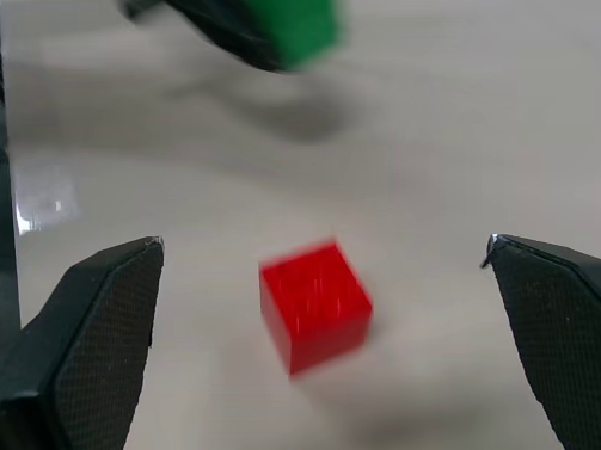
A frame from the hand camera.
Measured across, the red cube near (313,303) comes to 0.039m.
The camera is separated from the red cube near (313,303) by 0.161m.
